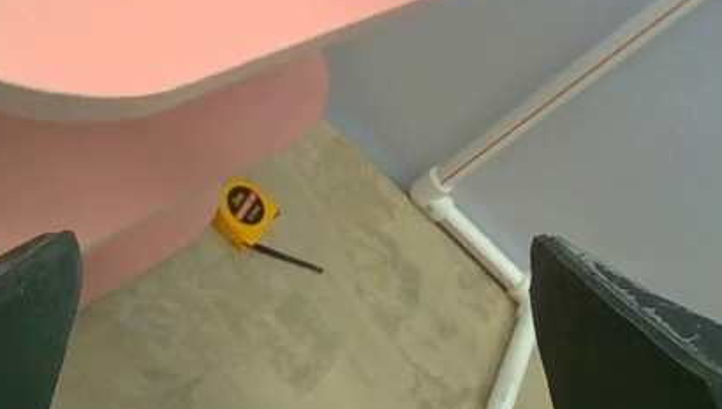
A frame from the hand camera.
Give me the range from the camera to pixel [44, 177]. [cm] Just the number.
39.2
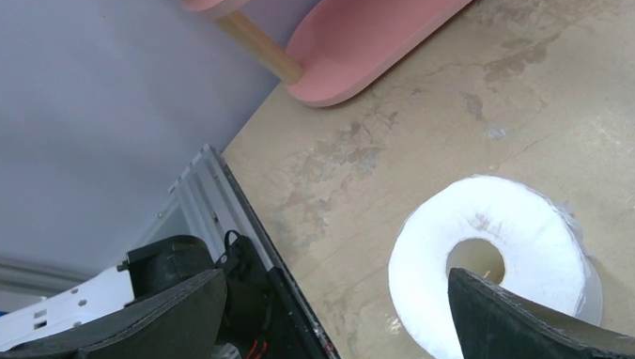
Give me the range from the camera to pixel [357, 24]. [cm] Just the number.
50.5
